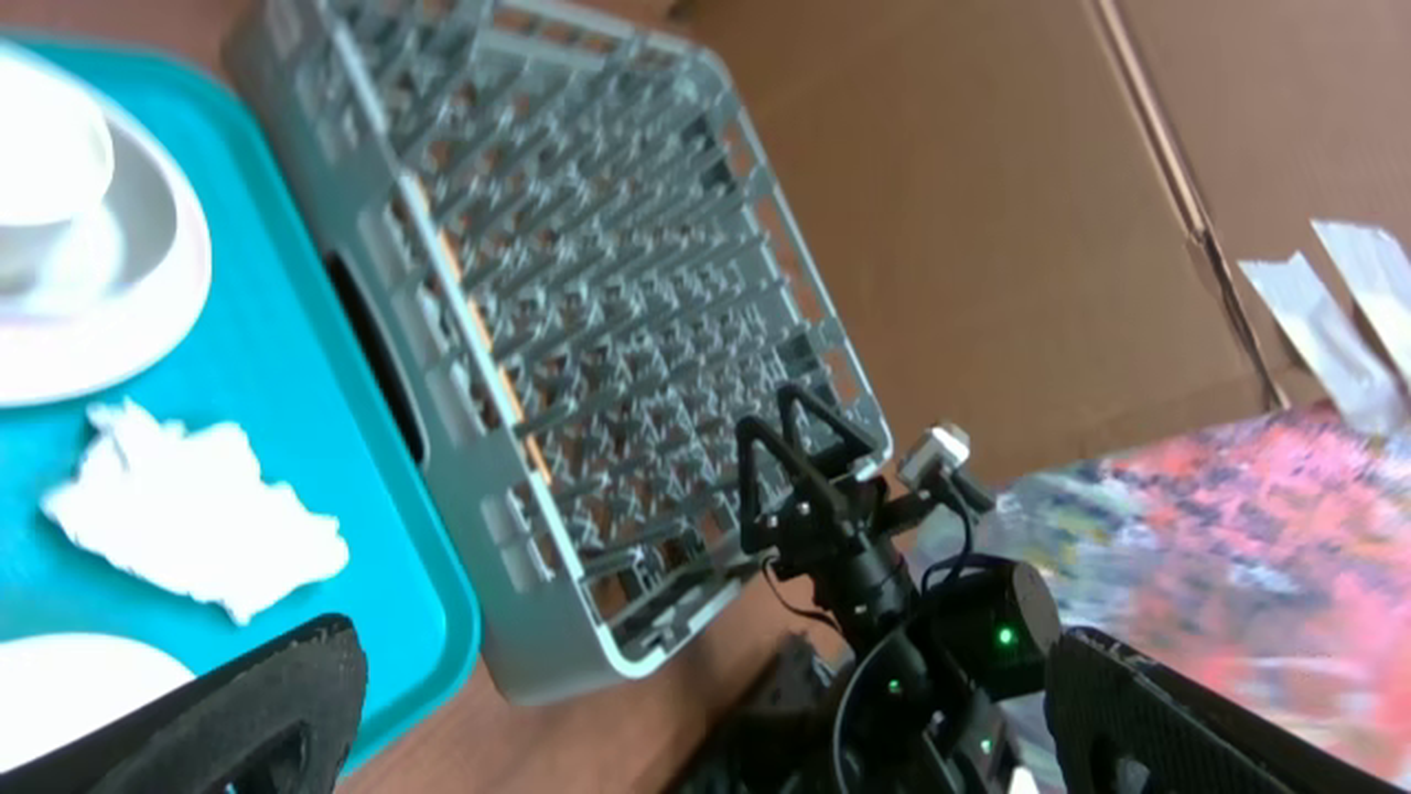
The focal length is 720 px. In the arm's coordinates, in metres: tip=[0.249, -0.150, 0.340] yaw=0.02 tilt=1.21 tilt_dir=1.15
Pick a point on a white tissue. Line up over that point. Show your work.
White tissue: at (168, 508)
Where the gripper would land: (56, 775)
Error right in the image ≈ -0.010 m (measured parallel to the ground, though from here the point appears right of the landing spot)
Error up in the image ≈ 0.105 m
Image right, in the arm's axes = (cos(yaw), sin(yaw)) = (cos(0.02), sin(0.02)) = (1.000, 0.020)
Image up, in the arm's axes = (-sin(yaw), cos(yaw)) = (-0.020, 1.000)
Move = error right * image right + error up * image up = -0.010 * (1.000, 0.020) + 0.105 * (-0.020, 1.000) = (-0.012, 0.105) m
Target = tip + move = (0.249, -0.150) + (-0.012, 0.105) = (0.237, -0.045) m
Distance to move = sqrt((-0.012)^2 + 0.105^2) = 0.106 m
Lined up to begin with (within 0.02 m)? 0.106 >= 0.02, so no
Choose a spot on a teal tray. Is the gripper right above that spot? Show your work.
Teal tray: at (267, 371)
Where the gripper would land: (56, 775)
Error right in the image ≈ 0.013 m
Error up in the image ≈ 0.207 m
Image right, in the arm's axes = (cos(yaw), sin(yaw)) = (cos(0.02), sin(0.02)) = (1.000, 0.020)
Image up, in the arm's axes = (-sin(yaw), cos(yaw)) = (-0.020, 1.000)
Move = error right * image right + error up * image up = 0.013 * (1.000, 0.020) + 0.207 * (-0.020, 1.000) = (0.009, 0.207) m
Target = tip + move = (0.249, -0.150) + (0.009, 0.207) = (0.258, 0.057) m
Distance to move = sqrt(0.009^2 + 0.207^2) = 0.207 m
Lined up (within 0.02 m)? 0.207 >= 0.02, so no
